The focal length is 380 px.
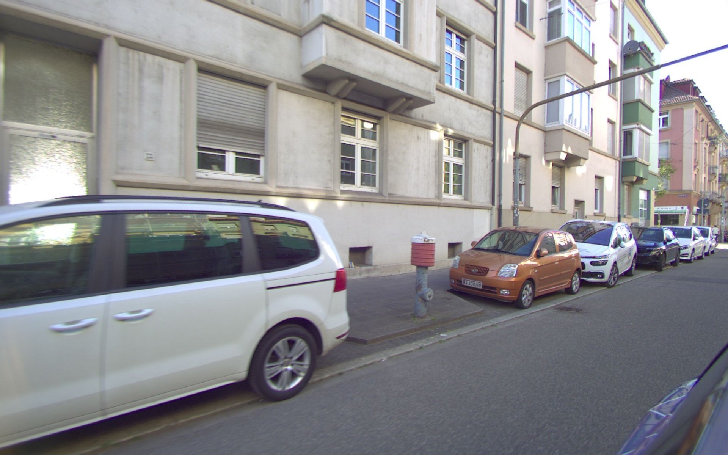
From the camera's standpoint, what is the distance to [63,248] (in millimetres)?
2409

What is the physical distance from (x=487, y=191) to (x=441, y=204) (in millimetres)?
2561

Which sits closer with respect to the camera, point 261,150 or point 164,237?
point 164,237

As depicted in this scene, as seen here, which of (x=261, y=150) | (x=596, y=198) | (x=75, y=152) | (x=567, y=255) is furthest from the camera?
(x=596, y=198)

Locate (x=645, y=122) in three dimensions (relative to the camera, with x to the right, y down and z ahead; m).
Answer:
(16.93, -5.72, 22.25)

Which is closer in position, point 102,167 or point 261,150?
point 102,167

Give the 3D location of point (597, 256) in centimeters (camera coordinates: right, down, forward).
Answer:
(604, 80, 954)

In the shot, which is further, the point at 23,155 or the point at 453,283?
the point at 453,283

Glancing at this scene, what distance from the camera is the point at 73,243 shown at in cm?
245

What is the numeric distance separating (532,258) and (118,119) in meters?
7.55

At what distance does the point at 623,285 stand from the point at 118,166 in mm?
11671

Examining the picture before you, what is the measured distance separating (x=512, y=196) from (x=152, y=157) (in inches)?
469

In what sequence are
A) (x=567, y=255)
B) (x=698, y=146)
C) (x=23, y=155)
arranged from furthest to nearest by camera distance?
(x=698, y=146) → (x=567, y=255) → (x=23, y=155)

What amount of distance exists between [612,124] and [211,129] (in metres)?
23.3

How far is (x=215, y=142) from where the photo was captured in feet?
22.8

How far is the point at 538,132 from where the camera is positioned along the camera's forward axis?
1525 centimetres

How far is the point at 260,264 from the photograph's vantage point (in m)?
3.27

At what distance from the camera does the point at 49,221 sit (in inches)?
95.4

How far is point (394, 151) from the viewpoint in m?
9.88

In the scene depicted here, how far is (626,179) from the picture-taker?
23.1m

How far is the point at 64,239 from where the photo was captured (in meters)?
2.44

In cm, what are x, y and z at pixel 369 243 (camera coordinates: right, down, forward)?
(26, 48, 934)

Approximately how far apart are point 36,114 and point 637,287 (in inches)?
504
